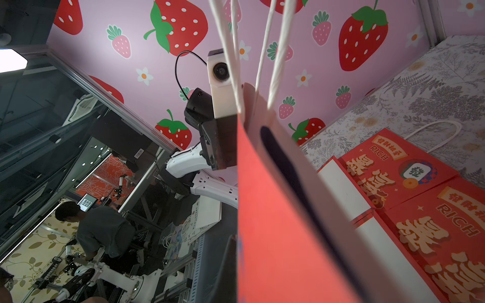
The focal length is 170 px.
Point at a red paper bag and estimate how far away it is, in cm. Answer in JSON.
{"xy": [393, 169], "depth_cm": 44.3}
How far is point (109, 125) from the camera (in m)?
0.796
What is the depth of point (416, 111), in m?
0.491
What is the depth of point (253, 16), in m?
0.567
